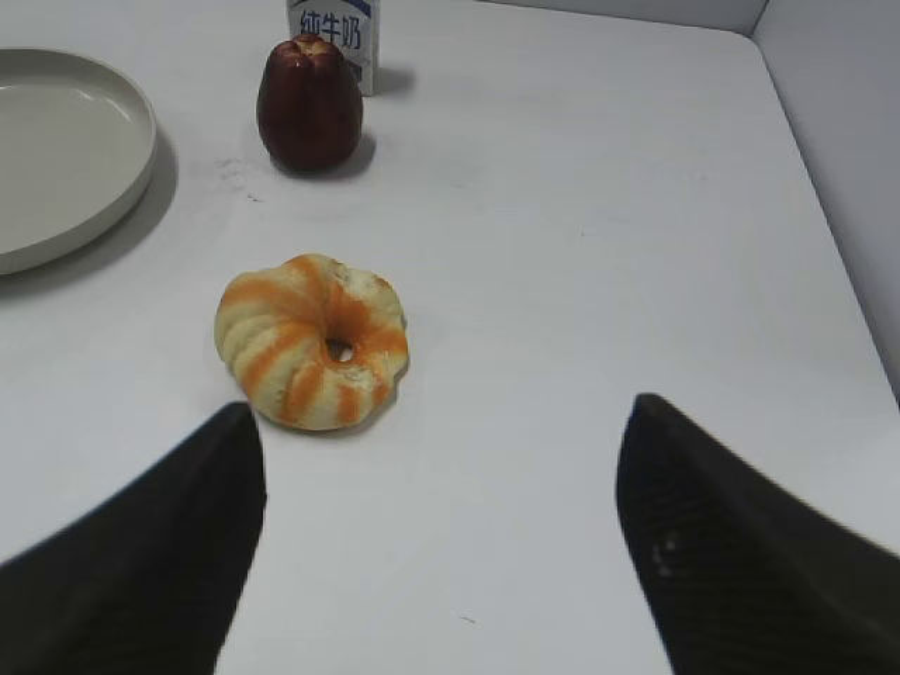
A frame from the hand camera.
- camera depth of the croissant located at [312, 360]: 346 millimetres
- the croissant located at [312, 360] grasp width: 97 millimetres
